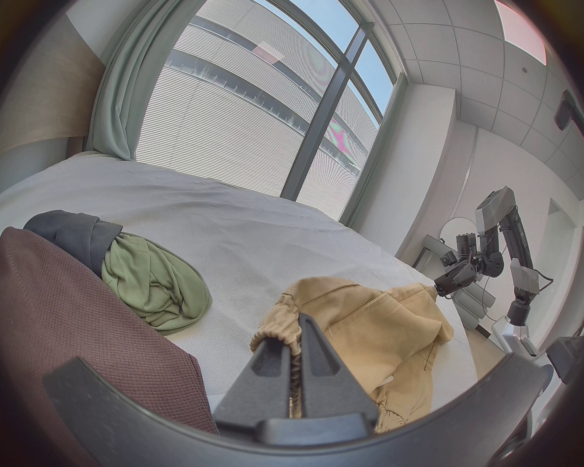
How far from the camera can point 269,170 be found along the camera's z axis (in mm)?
1322

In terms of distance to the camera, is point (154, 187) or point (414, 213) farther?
point (414, 213)

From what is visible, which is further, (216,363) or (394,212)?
(394,212)

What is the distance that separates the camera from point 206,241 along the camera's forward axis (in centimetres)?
28.1

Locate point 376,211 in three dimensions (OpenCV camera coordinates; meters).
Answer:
(1.136, -0.295, 1.943)

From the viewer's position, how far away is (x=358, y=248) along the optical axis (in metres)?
0.747

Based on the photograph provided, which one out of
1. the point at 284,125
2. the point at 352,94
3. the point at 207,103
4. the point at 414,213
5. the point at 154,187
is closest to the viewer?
the point at 154,187

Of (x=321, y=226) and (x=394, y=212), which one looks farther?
(x=394, y=212)

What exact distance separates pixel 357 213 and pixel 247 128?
1.740 meters

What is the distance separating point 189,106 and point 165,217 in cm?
91.4

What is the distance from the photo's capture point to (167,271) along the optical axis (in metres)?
0.139

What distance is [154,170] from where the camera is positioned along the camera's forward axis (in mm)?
582

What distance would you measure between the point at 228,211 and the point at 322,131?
4.272 feet

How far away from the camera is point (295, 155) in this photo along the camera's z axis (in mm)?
1416

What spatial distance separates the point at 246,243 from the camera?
34.0 cm

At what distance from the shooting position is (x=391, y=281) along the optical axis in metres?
0.494

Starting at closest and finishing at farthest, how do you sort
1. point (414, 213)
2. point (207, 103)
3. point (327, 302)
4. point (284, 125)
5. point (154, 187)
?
point (327, 302) → point (154, 187) → point (207, 103) → point (284, 125) → point (414, 213)

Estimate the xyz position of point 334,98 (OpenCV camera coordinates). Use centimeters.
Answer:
(41.2, -128.9, 118.4)

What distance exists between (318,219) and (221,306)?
3.221 ft

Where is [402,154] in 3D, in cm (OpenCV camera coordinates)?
(147.8, -105.3, 169.0)

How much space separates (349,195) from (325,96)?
1.236 m

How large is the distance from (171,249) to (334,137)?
1.739 m

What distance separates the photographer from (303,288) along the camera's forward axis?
0.095 m
